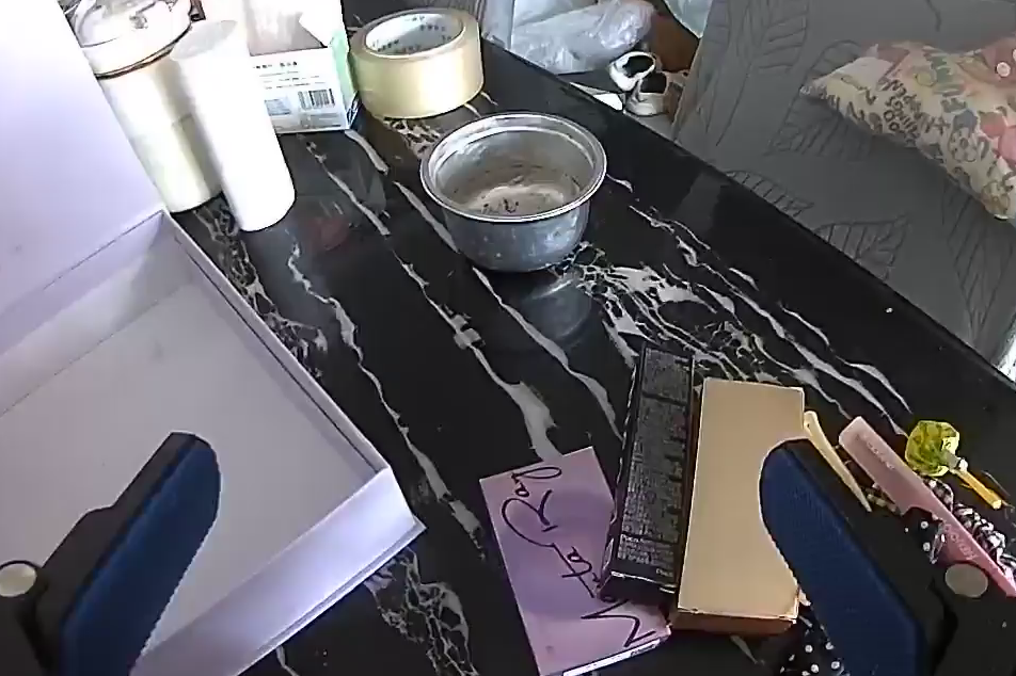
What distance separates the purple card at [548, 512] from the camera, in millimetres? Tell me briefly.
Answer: The camera sees the purple card at [548, 512] at a depth of 247 mm.
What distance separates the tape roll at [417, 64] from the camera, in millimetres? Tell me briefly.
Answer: The camera sees the tape roll at [417, 64] at a depth of 467 mm.
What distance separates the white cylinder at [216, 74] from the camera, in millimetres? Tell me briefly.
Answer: The camera sees the white cylinder at [216, 74] at a depth of 342 mm.
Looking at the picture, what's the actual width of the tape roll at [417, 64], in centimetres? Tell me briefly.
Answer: Width-wise, the tape roll at [417, 64] comes in at 9.9 cm.
